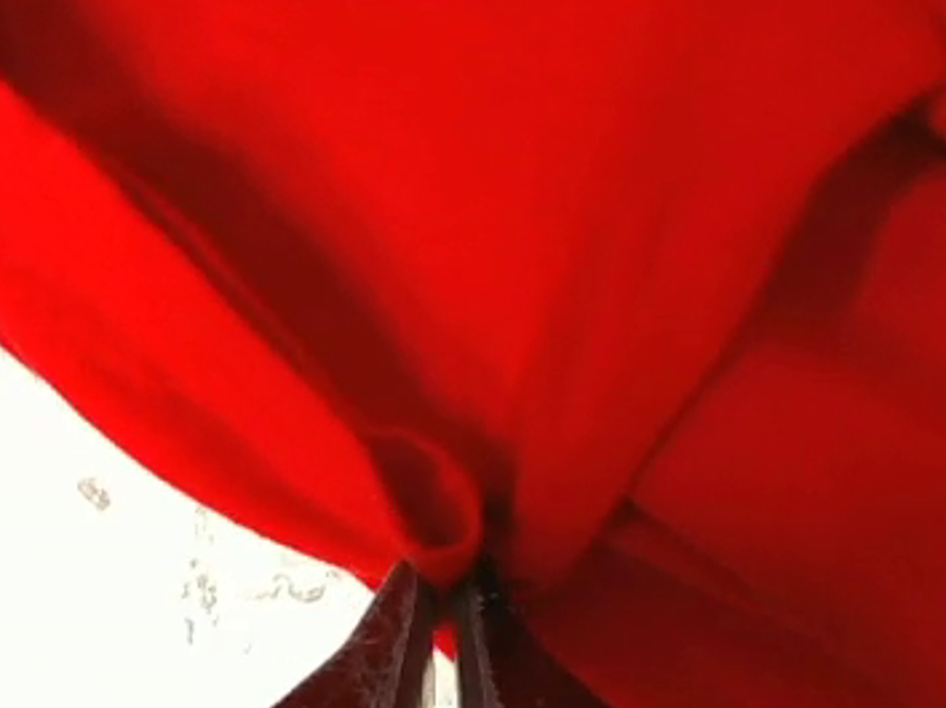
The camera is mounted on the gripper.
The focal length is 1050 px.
Q1. The red cloth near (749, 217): nearer than 3.1cm to the end effector's fingertips?
A1. No

